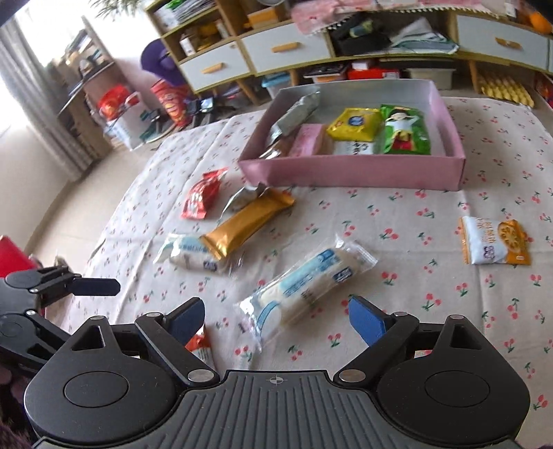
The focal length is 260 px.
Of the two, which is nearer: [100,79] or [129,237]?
[129,237]

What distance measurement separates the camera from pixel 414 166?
0.22 m

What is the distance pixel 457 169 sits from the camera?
200 mm

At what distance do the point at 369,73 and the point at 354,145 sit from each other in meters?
0.88

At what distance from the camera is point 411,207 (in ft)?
0.76

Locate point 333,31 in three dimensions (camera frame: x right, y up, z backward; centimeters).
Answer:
(22.1, 81.3, -75.7)

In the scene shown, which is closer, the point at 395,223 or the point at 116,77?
the point at 395,223

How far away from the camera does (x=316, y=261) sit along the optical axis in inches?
8.49

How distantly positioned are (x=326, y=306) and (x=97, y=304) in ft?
1.09

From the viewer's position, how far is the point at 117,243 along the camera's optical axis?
1.243 feet

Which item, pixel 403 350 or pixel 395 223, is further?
pixel 395 223

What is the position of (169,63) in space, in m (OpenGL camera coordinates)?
(-0.591, 0.955, -1.078)

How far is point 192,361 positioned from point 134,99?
1905 mm

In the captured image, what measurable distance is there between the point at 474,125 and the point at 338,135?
0.687ft

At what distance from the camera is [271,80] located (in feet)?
3.55

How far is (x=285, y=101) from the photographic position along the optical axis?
0.38 meters

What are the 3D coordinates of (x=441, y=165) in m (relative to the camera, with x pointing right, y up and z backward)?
(0.157, 0.070, -0.204)

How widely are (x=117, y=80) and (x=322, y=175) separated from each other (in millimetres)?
2070

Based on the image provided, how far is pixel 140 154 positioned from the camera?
1532mm

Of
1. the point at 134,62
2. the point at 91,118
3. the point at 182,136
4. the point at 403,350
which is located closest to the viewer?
the point at 403,350

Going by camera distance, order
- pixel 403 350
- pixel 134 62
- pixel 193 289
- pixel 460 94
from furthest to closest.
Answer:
1. pixel 134 62
2. pixel 460 94
3. pixel 193 289
4. pixel 403 350

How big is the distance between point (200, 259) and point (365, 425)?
0.800 feet

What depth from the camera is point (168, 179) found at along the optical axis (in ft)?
1.42
